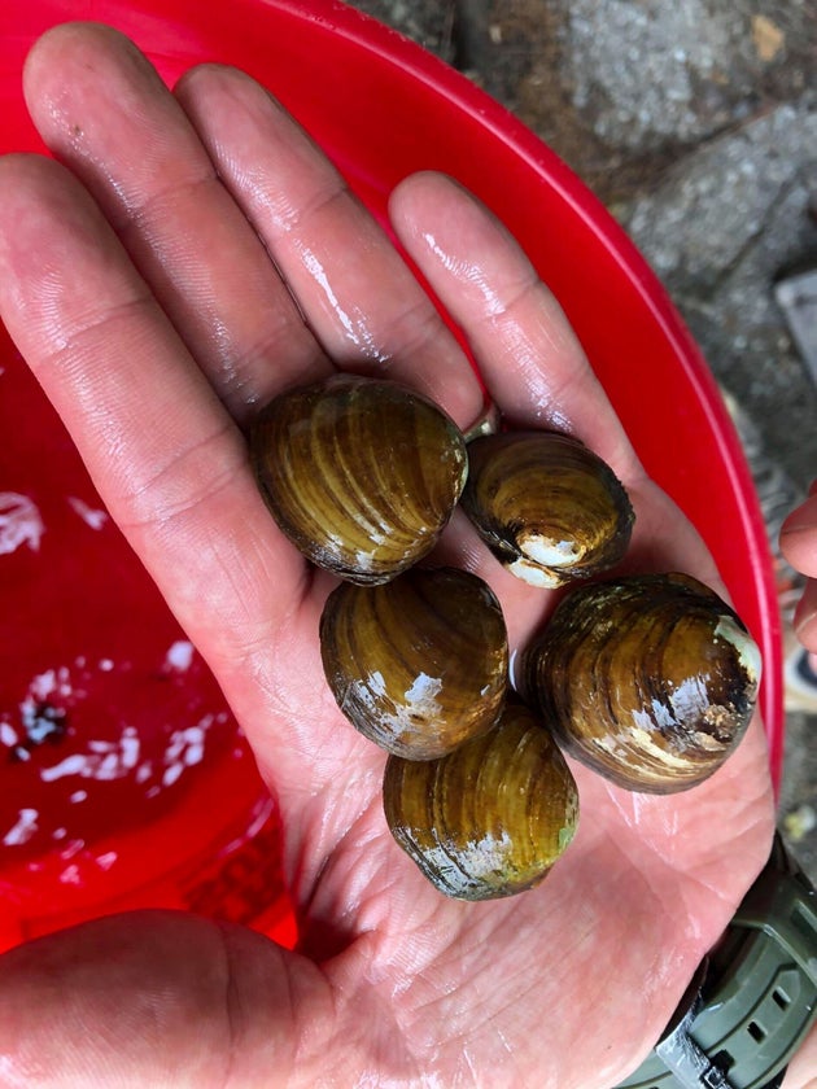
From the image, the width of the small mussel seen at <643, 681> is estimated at 3.8 centimetres.
